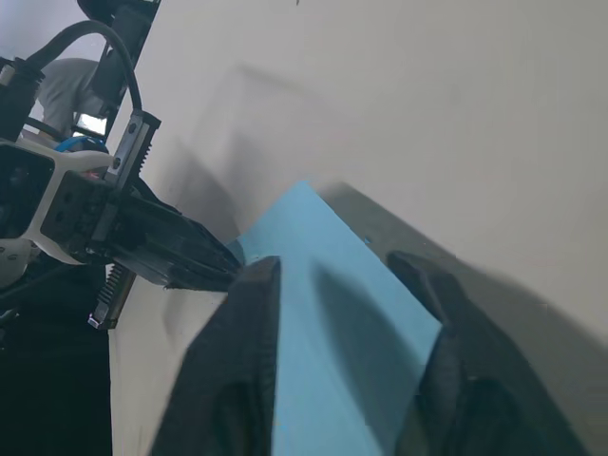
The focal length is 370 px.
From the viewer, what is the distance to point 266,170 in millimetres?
179

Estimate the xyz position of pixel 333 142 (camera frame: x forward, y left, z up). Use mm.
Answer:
(139, -11, 31)

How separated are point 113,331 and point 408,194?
0.950ft

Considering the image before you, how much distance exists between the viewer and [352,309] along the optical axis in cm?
9.7

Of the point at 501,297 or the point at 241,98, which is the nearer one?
the point at 501,297

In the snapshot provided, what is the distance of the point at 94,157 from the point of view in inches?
7.97

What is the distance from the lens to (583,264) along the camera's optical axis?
7.2 cm

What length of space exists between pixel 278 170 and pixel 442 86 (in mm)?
83

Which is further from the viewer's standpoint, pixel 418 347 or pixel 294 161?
pixel 294 161

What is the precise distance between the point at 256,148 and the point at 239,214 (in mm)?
35

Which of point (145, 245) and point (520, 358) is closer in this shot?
point (520, 358)

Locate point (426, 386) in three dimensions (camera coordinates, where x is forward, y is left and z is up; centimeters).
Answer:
(6.9, -2.3, -3.0)

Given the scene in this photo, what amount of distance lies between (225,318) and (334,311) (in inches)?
1.55

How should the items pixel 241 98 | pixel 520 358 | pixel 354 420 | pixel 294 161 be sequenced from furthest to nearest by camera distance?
pixel 241 98
pixel 294 161
pixel 354 420
pixel 520 358

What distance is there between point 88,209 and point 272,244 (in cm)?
9.9

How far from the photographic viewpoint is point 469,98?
3.88 inches

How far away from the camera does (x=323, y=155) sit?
0.468 feet

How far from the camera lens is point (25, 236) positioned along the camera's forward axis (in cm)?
17.6

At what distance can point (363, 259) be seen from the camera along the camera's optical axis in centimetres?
10.1

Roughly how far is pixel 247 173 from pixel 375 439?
144 mm

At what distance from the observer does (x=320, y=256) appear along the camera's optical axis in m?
0.113

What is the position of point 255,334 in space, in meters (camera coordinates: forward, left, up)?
(0.066, 0.009, -0.019)

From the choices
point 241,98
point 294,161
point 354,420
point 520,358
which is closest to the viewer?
point 520,358
